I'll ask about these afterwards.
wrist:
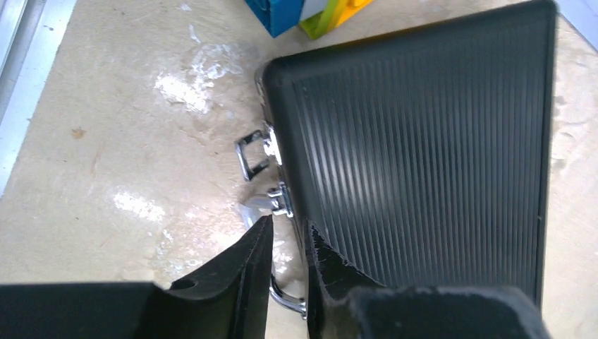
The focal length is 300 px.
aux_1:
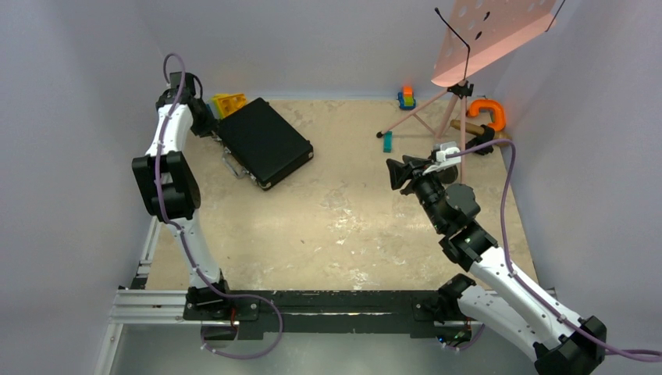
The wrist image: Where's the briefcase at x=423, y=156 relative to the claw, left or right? right
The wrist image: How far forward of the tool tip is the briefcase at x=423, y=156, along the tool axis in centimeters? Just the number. 6.6
